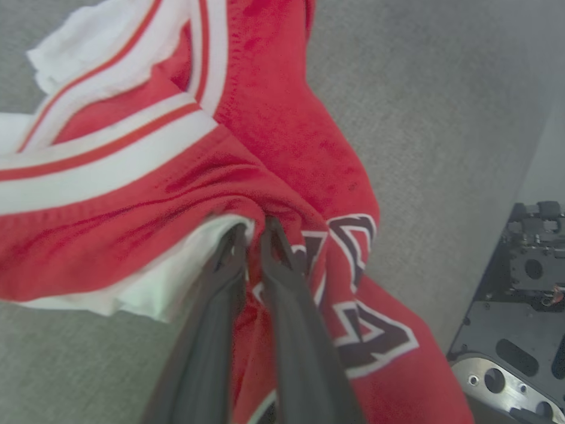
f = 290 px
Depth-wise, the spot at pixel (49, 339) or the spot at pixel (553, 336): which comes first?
The spot at pixel (49, 339).
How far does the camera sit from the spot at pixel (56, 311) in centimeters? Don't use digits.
Eleven centimetres.
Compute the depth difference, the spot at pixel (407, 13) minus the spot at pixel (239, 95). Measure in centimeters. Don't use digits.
Four centimetres.
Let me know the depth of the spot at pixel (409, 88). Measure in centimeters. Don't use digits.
Sixteen centimetres.
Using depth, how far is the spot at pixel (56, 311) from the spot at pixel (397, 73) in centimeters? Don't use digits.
Twenty centimetres.
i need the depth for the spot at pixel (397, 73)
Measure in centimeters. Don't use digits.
Sixteen centimetres.
